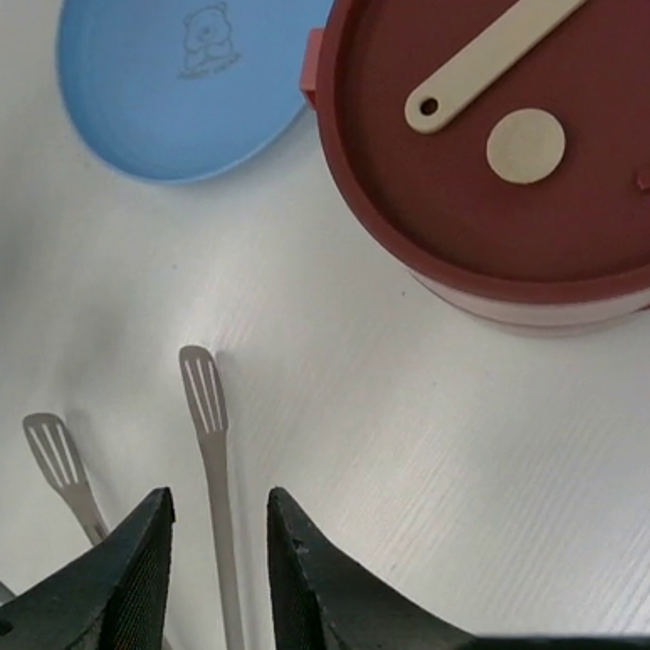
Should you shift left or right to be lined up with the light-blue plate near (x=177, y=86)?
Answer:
Left.
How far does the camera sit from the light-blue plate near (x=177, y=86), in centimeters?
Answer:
42.1 centimetres.
